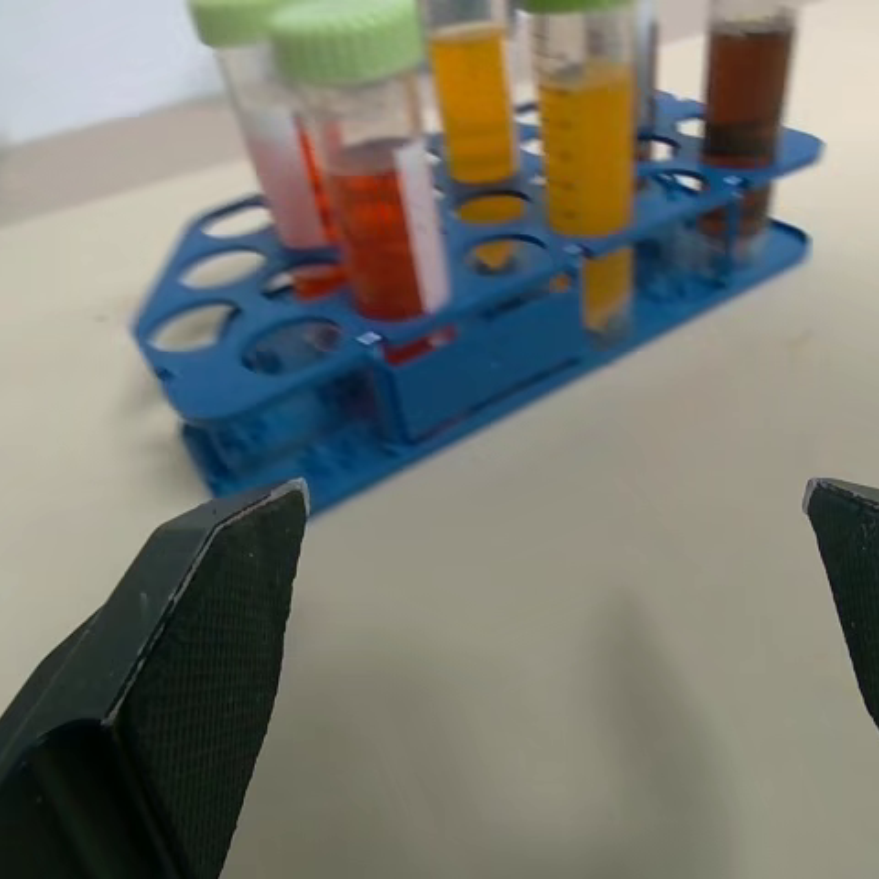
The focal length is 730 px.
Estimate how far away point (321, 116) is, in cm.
17.1
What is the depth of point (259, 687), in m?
0.08
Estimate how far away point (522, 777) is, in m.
0.13
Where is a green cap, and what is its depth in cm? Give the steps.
Pixel: (326, 41)
Opposite edges: (273, 43), (422, 43)
Size in pixels = 422 − 273 = 149 px
Physical size ≈ 3.3 cm
Depth = focal length × physical size ÷ size in pixels = 730 × 3.3 ÷ 149 = 16.2 cm
